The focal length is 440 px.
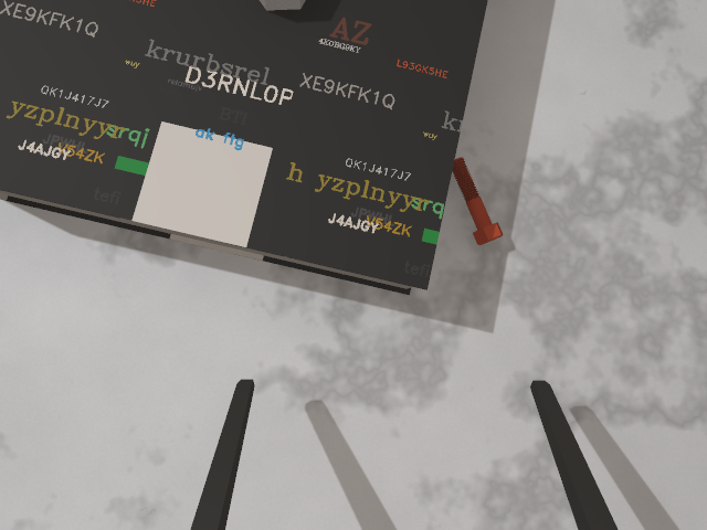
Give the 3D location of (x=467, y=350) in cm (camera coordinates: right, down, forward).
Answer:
(4.3, 3.2, 16.6)

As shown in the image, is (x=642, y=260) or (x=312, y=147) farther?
(x=642, y=260)

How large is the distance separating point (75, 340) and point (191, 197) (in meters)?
0.07

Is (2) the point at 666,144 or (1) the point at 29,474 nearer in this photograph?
(1) the point at 29,474

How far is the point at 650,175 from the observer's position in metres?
0.18

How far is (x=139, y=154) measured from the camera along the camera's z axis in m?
0.14

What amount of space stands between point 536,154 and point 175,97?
0.14 m

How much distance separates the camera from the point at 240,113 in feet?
0.46

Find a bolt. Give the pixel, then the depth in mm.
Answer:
[475, 205], 166 mm

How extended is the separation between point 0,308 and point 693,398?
260 millimetres

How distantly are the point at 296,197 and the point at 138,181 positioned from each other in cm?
4.8

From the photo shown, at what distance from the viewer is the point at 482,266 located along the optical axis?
0.559ft

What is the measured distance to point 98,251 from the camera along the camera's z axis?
0.538ft

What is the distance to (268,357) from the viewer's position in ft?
0.53

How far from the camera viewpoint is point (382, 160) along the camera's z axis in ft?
0.46

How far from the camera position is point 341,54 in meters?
0.14

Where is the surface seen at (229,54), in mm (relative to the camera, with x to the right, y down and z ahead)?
(-40, -67, 142)
